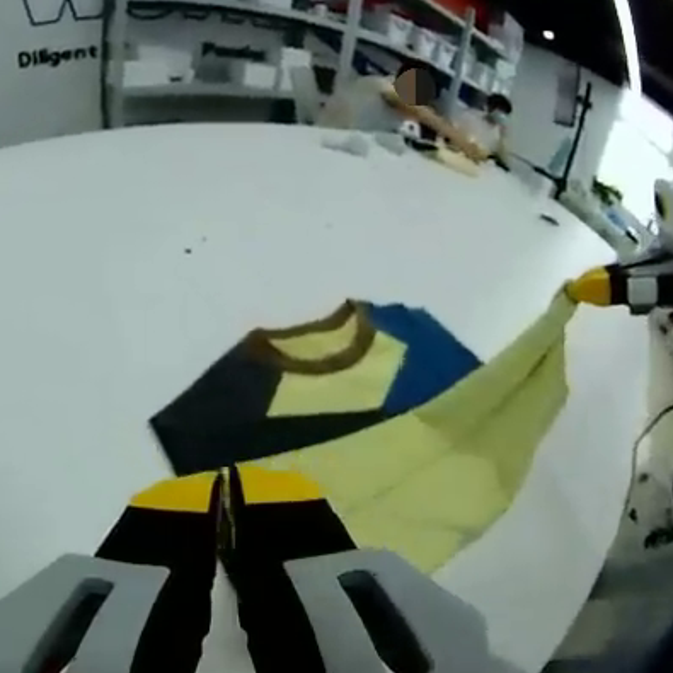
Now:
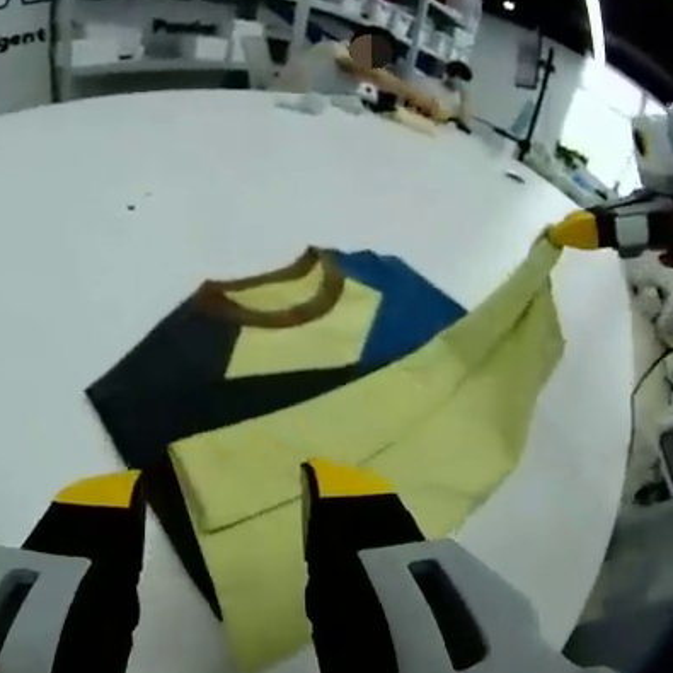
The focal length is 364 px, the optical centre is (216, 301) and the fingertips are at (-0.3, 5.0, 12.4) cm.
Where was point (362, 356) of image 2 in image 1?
[384, 403]
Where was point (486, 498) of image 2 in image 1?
[479, 534]
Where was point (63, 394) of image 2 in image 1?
[120, 423]
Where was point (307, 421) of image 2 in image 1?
[332, 457]
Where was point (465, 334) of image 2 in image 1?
[480, 384]
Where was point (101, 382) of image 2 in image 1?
[163, 413]
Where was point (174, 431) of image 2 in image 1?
[223, 460]
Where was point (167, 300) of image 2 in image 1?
[219, 344]
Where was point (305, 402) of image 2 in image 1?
[333, 441]
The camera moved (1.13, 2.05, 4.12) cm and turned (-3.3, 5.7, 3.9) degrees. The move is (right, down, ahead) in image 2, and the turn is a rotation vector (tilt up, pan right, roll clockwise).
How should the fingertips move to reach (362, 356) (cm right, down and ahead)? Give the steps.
In image 1: (384, 403)
Lens distortion: too large to triangulate
Estimated depth ~ 25.0 cm
Right of the camera ~ 10.7 cm
Down from the camera ~ 4.1 cm
Offset = (right, down, depth) - fingertips = (10.7, 4.1, 25.0) - (-0.3, 5.0, 12.4) = (11.0, -0.9, 12.6) cm
Would closing now pinch that exact spot? no
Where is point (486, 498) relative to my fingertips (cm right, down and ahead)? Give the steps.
In image 1: (479, 534)
Lens distortion: too large to triangulate
Estimated depth ~ 16.8 cm
Right of the camera ~ 18.4 cm
Down from the camera ~ 13.4 cm
Offset = (right, down, depth) - fingertips = (18.4, 13.4, 16.8) - (-0.3, 5.0, 12.4) = (18.7, 8.4, 4.4) cm
Would closing now pinch that exact spot? no
